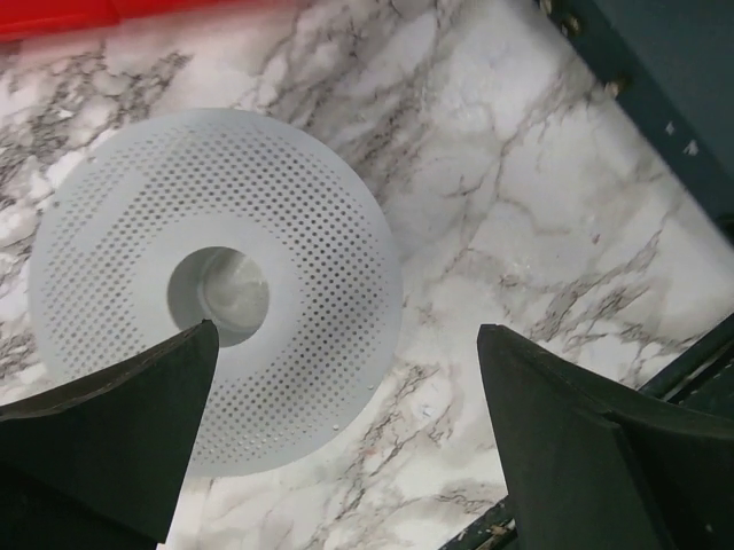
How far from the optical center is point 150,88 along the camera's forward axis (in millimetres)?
295

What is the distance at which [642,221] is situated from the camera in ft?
1.036

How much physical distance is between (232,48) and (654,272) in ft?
1.085

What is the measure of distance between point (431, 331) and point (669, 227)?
18.5 centimetres

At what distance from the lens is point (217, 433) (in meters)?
0.245

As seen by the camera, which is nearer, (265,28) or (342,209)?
(342,209)

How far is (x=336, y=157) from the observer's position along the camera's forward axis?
0.238 metres

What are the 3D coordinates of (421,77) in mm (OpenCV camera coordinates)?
(35, -137, 302)

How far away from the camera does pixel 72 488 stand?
7.4 cm

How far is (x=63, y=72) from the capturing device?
0.292 metres

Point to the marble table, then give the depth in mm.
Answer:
[516,241], 313 mm

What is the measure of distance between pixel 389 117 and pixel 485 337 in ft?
0.673

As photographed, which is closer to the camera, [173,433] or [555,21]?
[173,433]

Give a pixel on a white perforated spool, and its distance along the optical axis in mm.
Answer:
(219, 287), 305 mm

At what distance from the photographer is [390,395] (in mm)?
316

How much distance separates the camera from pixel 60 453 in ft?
0.232

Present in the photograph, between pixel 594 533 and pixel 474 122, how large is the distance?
0.905 ft

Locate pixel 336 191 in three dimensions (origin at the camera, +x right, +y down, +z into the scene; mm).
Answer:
(-18, -47, 239)
